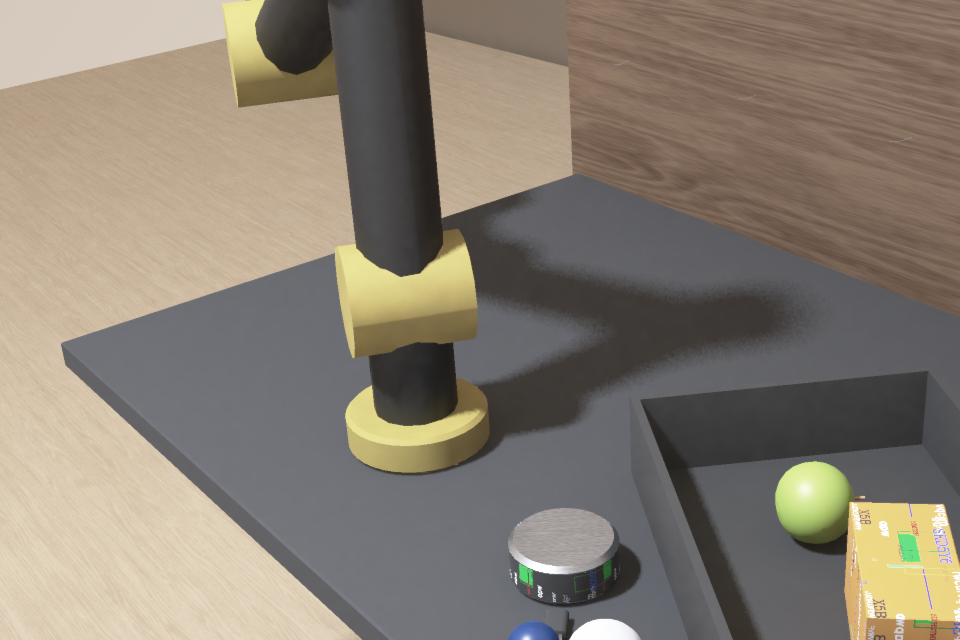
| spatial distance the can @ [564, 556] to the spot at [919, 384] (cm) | 36.0 |
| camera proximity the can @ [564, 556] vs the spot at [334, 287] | can @ [564, 556] |
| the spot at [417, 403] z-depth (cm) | 123.2 |
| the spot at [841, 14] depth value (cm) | 144.1 |
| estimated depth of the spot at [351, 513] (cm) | 118.6 |
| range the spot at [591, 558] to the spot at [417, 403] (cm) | 25.2 |
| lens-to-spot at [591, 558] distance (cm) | 104.8 |
